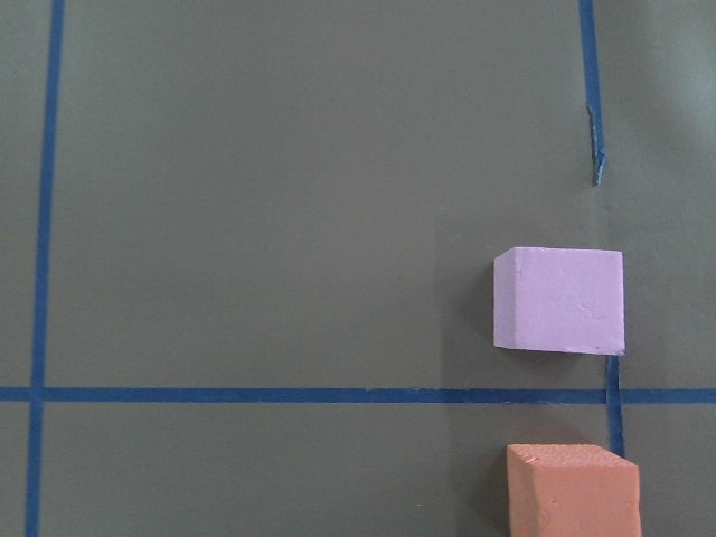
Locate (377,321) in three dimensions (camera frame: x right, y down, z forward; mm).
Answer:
(14, 35, 362)

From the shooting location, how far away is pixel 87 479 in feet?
1.160

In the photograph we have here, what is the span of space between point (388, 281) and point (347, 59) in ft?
0.547

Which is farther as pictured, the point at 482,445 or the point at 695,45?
the point at 695,45

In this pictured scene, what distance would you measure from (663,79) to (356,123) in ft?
0.734

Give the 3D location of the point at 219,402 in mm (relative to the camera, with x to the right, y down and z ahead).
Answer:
(-95, 90, 357)

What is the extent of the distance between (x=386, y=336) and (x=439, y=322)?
38 millimetres

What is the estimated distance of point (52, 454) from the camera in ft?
1.168

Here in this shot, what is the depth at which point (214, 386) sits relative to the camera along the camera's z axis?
0.359m

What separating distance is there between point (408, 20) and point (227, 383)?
0.293 metres

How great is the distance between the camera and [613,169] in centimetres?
36.7

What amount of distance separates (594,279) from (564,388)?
0.299ft

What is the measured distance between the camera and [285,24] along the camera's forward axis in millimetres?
387

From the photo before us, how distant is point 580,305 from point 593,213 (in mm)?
97

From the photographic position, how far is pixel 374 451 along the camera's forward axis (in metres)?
0.352

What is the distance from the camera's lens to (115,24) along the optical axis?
391 millimetres

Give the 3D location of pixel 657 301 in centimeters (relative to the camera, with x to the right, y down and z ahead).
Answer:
(20.6, 2.1, 35.6)

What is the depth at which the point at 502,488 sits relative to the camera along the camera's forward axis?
13.59 inches

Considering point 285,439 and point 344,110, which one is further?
point 344,110

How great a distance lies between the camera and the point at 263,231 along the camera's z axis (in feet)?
1.216

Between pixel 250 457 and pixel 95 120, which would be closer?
pixel 250 457
